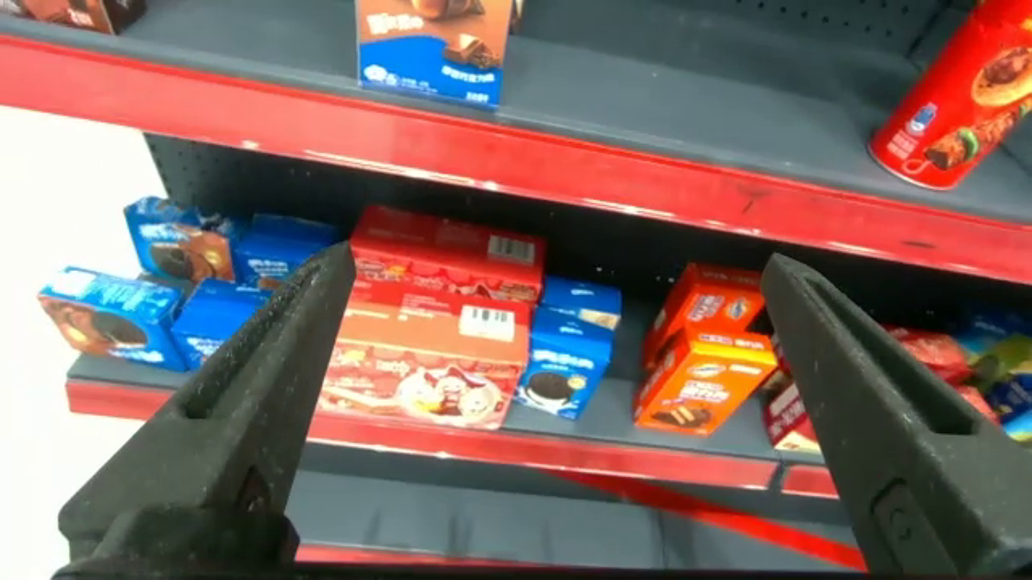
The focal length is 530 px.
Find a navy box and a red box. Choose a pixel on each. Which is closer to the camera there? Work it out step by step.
Navy box: at (113, 313), depth: about 57.8 cm
Red box: at (431, 252), depth: about 63.9 cm
Depths: 57.8 < 63.9
Closer: navy box
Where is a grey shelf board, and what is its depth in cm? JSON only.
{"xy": [711, 87], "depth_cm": 42.6}
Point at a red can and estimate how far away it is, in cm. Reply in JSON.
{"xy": [965, 105], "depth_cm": 35.2}
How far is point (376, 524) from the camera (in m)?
0.939
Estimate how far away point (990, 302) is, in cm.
82.1
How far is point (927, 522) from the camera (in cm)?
7.5
